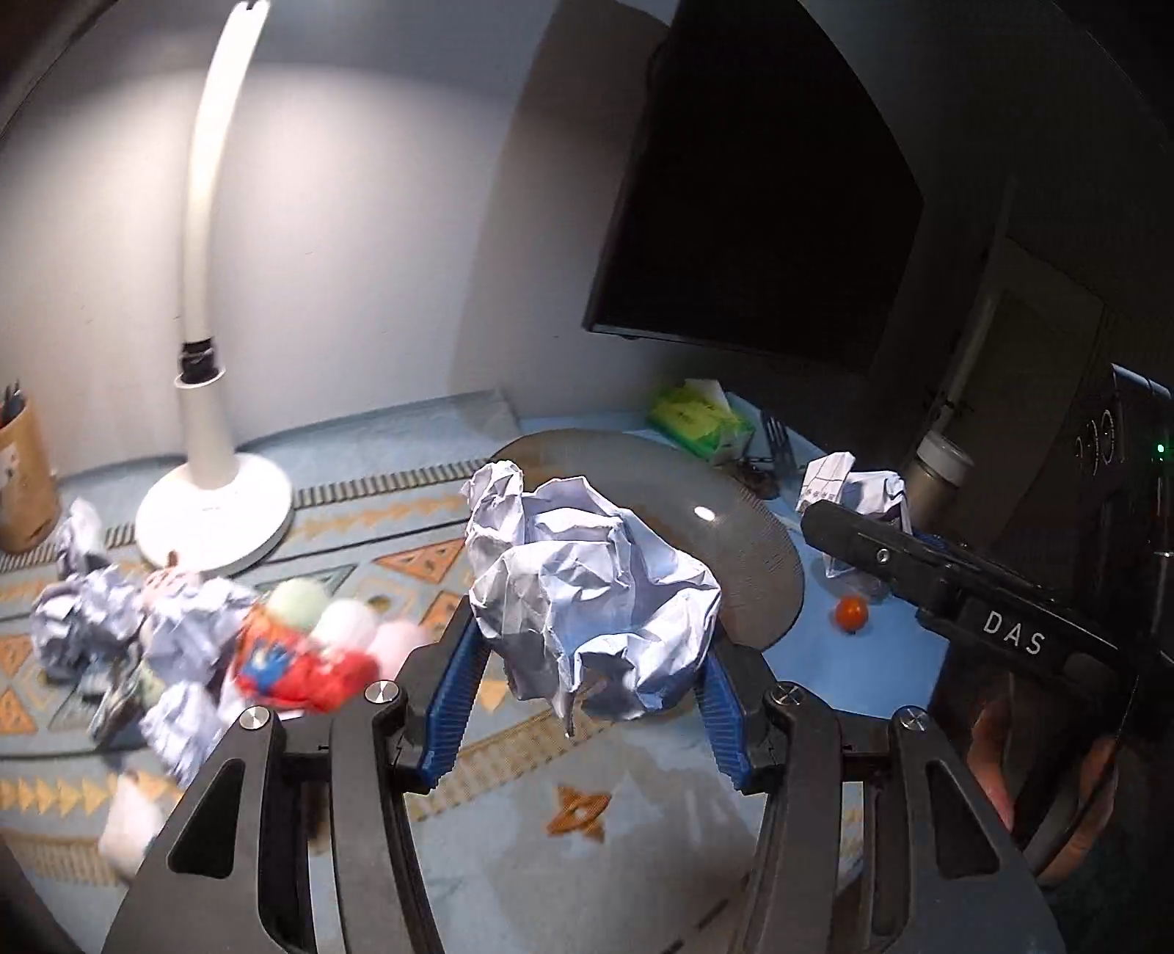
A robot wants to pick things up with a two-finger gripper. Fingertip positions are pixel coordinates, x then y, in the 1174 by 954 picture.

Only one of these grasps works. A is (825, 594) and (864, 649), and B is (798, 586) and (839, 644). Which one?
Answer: A

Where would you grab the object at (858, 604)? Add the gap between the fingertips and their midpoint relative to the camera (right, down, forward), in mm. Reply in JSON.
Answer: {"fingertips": [[825, 613], [868, 631]], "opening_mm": 61, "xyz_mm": [281, 140, 402]}

